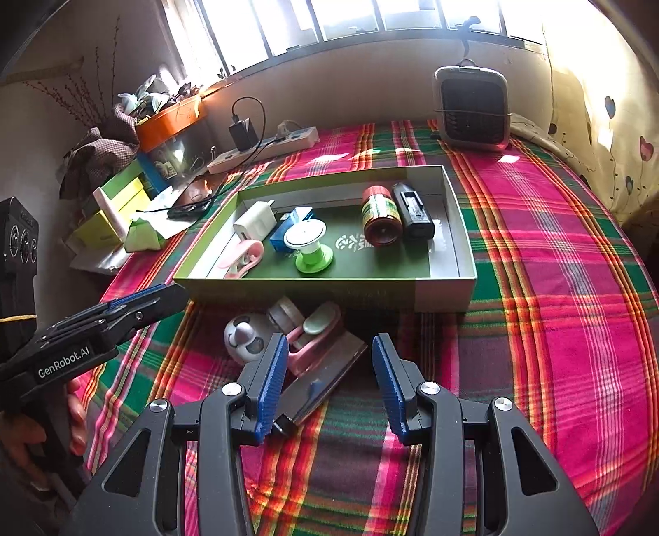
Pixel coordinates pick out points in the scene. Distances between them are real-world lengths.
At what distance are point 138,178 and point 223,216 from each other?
478 millimetres

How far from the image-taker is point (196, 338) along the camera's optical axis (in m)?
0.198

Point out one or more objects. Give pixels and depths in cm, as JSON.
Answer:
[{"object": "black block", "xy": [414, 212], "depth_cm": 20.0}, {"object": "box", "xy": [304, 285], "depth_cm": 16.3}, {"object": "small grey heater", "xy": [472, 107], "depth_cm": 25.9}]

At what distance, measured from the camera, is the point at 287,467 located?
115 mm

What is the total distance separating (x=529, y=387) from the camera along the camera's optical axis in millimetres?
105

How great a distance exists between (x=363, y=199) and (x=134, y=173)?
2.032ft

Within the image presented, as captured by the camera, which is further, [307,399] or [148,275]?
[148,275]

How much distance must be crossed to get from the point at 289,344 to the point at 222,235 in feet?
0.582

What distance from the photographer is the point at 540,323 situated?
127mm

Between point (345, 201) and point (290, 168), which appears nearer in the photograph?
point (345, 201)

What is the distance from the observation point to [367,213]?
202 millimetres

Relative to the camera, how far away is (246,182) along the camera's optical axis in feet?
1.332

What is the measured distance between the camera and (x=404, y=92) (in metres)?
0.432

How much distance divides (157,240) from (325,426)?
355 millimetres

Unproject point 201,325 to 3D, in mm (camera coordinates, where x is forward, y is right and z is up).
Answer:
(207, -114, -44)

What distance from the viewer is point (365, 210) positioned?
209 millimetres

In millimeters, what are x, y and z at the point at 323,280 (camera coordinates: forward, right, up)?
(156, -2, -2)

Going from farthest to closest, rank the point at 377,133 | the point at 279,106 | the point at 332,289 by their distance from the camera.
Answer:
the point at 279,106, the point at 377,133, the point at 332,289
